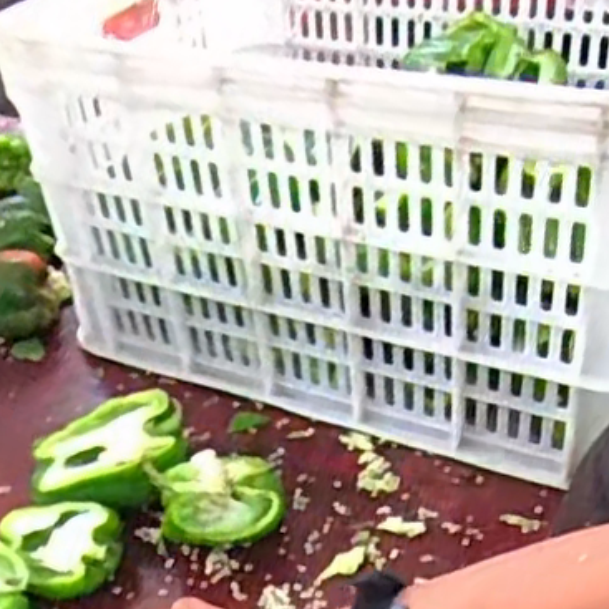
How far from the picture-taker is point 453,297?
2.116 ft

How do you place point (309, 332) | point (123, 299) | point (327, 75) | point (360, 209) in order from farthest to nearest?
1. point (123, 299)
2. point (309, 332)
3. point (360, 209)
4. point (327, 75)

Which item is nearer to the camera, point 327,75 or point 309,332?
point 327,75

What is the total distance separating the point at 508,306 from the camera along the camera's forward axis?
0.63 m

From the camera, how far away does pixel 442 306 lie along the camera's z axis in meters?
0.65

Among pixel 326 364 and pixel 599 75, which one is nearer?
pixel 326 364

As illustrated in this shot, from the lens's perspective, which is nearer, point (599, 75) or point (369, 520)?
point (369, 520)

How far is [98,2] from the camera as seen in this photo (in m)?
0.88

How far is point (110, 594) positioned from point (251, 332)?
0.762 ft

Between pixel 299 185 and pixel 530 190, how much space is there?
160 millimetres

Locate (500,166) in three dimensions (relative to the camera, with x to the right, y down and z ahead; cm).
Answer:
(11.4, -7.9, 57.9)

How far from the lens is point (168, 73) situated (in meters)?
0.65

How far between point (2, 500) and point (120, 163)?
26.6cm

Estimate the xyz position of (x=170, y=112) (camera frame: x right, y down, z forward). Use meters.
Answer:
(-0.091, -0.129, 0.683)

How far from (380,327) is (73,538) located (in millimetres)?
256

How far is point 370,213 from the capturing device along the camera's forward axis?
25.49 inches

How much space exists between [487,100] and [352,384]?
10.33 inches

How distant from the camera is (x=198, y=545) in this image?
638 mm

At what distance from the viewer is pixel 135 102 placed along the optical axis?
685 mm

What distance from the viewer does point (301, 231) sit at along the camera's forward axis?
676mm

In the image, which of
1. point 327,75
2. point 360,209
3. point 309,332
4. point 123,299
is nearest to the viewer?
point 327,75

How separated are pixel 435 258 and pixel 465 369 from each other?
0.08 meters

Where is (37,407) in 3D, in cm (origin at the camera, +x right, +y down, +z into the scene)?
(-22.8, 8.8, 82.3)
